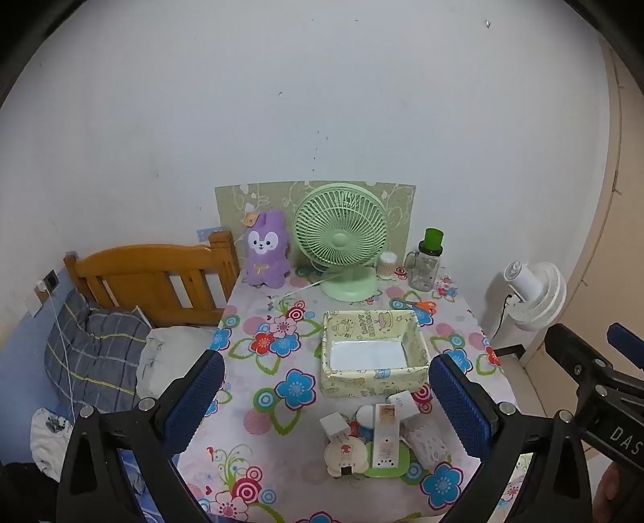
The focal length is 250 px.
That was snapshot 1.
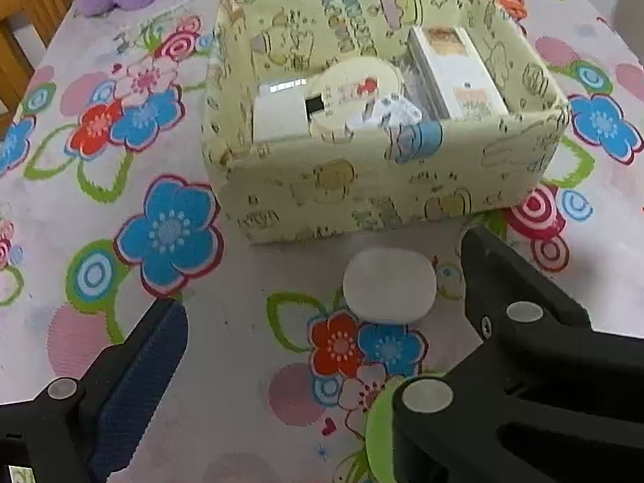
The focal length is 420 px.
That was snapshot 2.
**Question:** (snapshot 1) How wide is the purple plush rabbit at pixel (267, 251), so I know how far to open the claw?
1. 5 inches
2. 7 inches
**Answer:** 1. 5 inches

